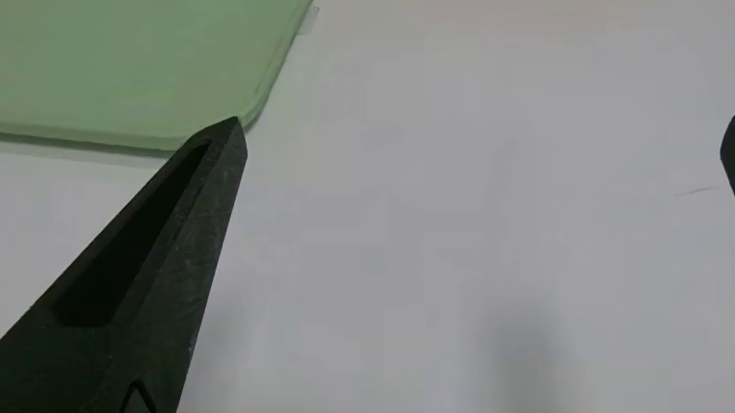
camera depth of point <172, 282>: 0.089 m.
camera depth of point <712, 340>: 0.203 m.
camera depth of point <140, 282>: 0.083 m.
